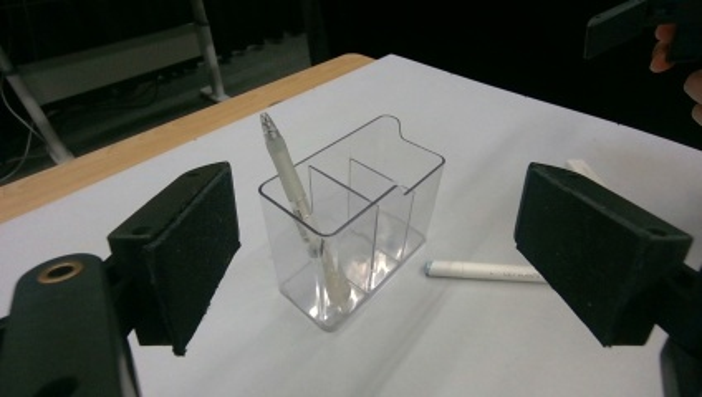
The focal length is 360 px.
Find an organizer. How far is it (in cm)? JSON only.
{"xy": [371, 177], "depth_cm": 26.7}
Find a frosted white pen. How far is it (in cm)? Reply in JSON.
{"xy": [437, 268], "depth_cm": 28.7}
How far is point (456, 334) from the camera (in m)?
0.255
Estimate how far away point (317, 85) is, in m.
0.603
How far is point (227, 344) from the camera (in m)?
0.248
